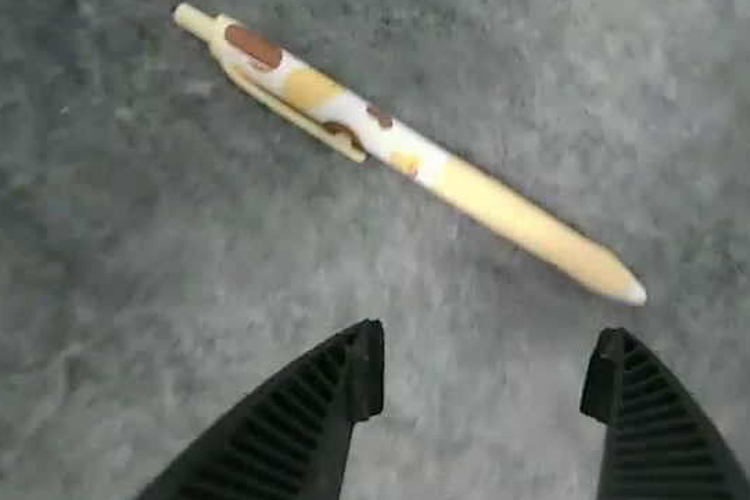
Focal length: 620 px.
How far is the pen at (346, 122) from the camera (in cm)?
17.6
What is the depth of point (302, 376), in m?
0.113
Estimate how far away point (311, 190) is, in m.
0.177
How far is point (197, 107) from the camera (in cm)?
17.4
